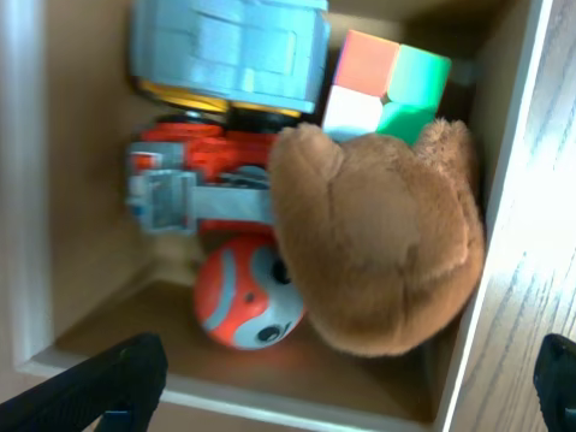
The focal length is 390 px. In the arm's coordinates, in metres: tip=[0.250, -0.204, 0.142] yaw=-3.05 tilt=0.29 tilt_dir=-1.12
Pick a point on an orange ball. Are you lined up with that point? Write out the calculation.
Orange ball: at (249, 305)
Going straight down, the gripper lands at: (354, 289)
Error right in the picture ~ -0.051 m
Error up in the picture ~ -0.023 m
Picture right, in the arm's axes = (cos(yaw), sin(yaw)) = (cos(-3.05), sin(-3.05)) = (-0.996, -0.091)
Picture up, in the arm's axes = (-sin(yaw), cos(yaw)) = (0.091, -0.996)
Move = error right * picture right + error up * picture up = -0.051 * (-0.996, -0.091) + (-0.023) * (0.091, -0.996) = (0.049, 0.028) m
Target = tip + move = (0.250, -0.204) + (0.049, 0.028) = (0.299, -0.176) m
Length of the move = sqrt(0.049**2 + 0.028**2) = 0.056 m
Lined up (within 0.02 m)? 0.056 >= 0.02, so no
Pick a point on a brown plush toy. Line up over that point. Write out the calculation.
Brown plush toy: at (380, 226)
Going straight down, the gripper lands at: (354, 289)
Error right in the picture ~ 0.008 m
Error up in the picture ~ 0.022 m
Picture right, in the arm's axes = (cos(yaw), sin(yaw)) = (cos(-3.05), sin(-3.05)) = (-0.996, -0.091)
Picture up, in the arm's axes = (-sin(yaw), cos(yaw)) = (0.091, -0.996)
Move = error right * picture right + error up * picture up = 0.008 * (-0.996, -0.091) + 0.022 * (0.091, -0.996) = (-0.006, -0.023) m
Target = tip + move = (0.250, -0.204) + (-0.006, -0.023) = (0.244, -0.227) m
Length of the move = sqrt((-0.006)**2 + (-0.023)**2) = 0.024 m
Lined up before moving (within 0.02 m)? 0.024 >= 0.02, so no
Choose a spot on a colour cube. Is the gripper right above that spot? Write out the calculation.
Colour cube: at (391, 76)
Going straight down, the gripper lands at: (354, 289)
Error right in the picture ~ 0.010 m
Error up in the picture ~ 0.080 m
Picture right, in the arm's axes = (cos(yaw), sin(yaw)) = (cos(-3.05), sin(-3.05)) = (-0.996, -0.091)
Picture up, in the arm's axes = (-sin(yaw), cos(yaw)) = (0.091, -0.996)
Move = error right * picture right + error up * picture up = 0.010 * (-0.996, -0.091) + 0.080 * (0.091, -0.996) = (-0.003, -0.081) m
Target = tip + move = (0.250, -0.204) + (-0.003, -0.081) = (0.247, -0.285) m
Length of the move = sqrt((-0.003)**2 + (-0.081)**2) = 0.081 m
Lined up (within 0.02 m)? 0.081 >= 0.02, so no
